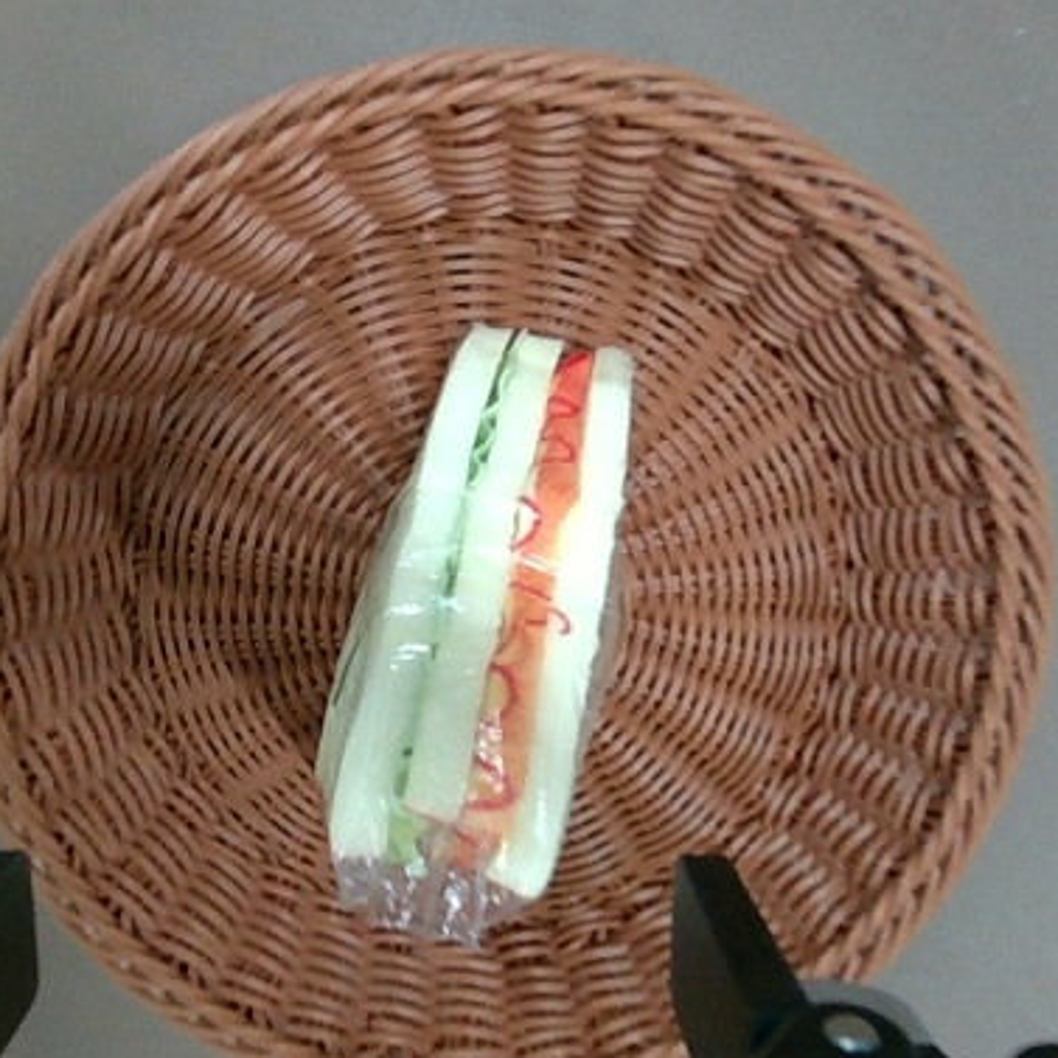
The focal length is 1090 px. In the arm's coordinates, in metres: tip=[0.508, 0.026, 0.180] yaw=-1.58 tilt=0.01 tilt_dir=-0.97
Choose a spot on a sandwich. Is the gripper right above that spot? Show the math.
Sandwich: pixel (475, 635)
Where the gripper would land: (379, 721)
Offset right in the picture ≈ 0.021 m
Offset up in the picture ≈ 0.013 m
Picture right, in the arm's axes = (cos(yaw), sin(yaw)) = (cos(-1.58), sin(-1.58)) = (-0.009, -1.000)
Picture up, in the arm's axes = (-sin(yaw), cos(yaw)) = (1.000, -0.009)
Move = offset right * picture right + offset up * picture up = 0.021 * (-0.009, -1.000) + 0.013 * (1.000, -0.009) = (0.013, -0.021) m
New position = tip + move = (0.508, 0.026) + (0.013, -0.021) = (0.521, 0.005) m
Distance to move = sqrt(0.013^2 + (-0.021)^2) = 0.025 m
Lined up (within 0.02 m)? 0.025 >= 0.02, so no
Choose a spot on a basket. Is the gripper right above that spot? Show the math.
Basket: pixel (158, 481)
Where the gripper would land: (379, 721)
Offset right in the picture ≈ -0.069 m
Offset up in the picture ≈ 0.038 m
Picture right, in the arm's axes = (cos(yaw), sin(yaw)) = (cos(-1.58), sin(-1.58)) = (-0.009, -1.000)
Picture up, in the arm's axes = (-sin(yaw), cos(yaw)) = (1.000, -0.009)
Move = offset right * picture right + offset up * picture up = -0.069 * (-0.009, -1.000) + 0.038 * (1.000, -0.009) = (0.039, 0.069) m
New position = tip + move = (0.508, 0.026) + (0.039, 0.069) = (0.547, 0.095) m
Distance to move = sqrt(0.039^2 + 0.069^2) = 0.079 m
Lined up (within 0.02 m)? 0.079 >= 0.02, so no
